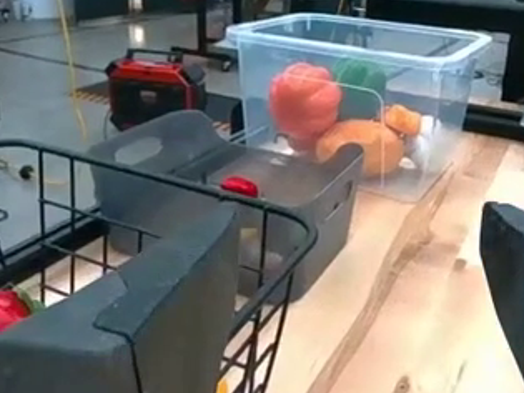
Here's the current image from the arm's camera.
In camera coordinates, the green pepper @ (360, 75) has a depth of 51 centimeters.
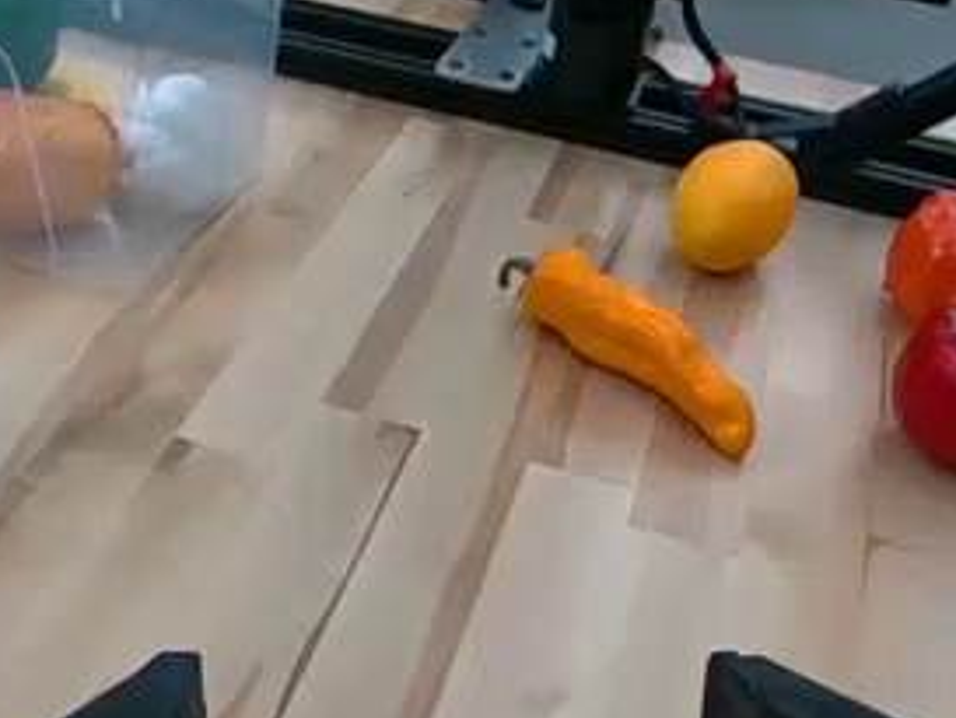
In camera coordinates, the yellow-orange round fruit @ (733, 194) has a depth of 53 centimeters.
